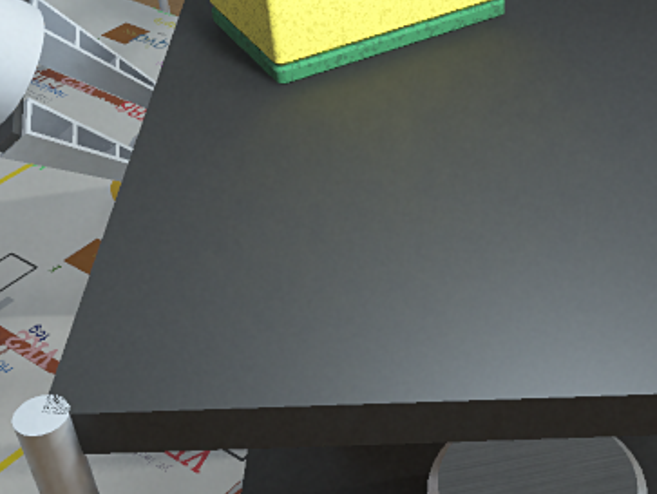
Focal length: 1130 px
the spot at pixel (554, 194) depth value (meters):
0.302
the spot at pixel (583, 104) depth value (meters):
0.337
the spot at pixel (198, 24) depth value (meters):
0.400
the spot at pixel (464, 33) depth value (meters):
0.379
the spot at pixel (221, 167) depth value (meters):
0.326
